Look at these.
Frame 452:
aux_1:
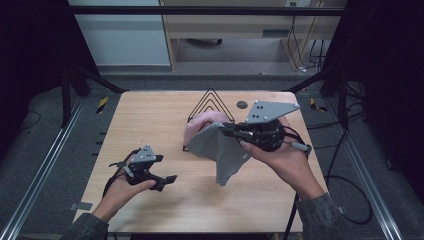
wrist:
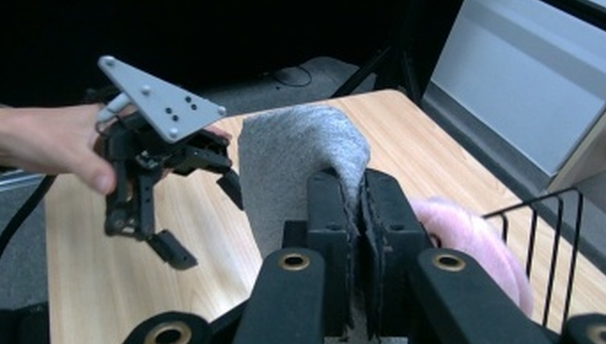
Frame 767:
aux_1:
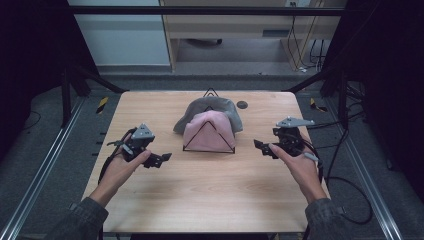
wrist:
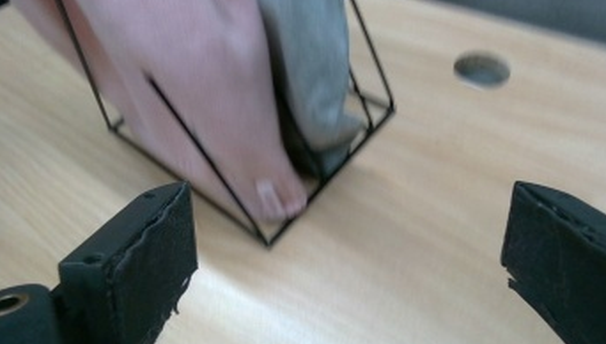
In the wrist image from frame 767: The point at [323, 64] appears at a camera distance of 195 millimetres.
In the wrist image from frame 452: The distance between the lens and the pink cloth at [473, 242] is 237 millimetres.
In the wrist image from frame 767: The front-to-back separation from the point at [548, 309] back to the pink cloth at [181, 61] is 95 millimetres.
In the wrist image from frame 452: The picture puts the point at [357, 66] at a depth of 2021 millimetres.
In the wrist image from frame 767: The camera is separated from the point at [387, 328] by 215 millimetres.
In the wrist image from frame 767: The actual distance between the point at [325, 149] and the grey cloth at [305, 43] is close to 88 millimetres.
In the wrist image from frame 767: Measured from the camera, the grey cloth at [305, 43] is 188 millimetres away.
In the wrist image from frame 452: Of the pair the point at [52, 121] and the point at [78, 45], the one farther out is the point at [78, 45].
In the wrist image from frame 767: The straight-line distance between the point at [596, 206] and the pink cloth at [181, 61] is 272 millimetres.
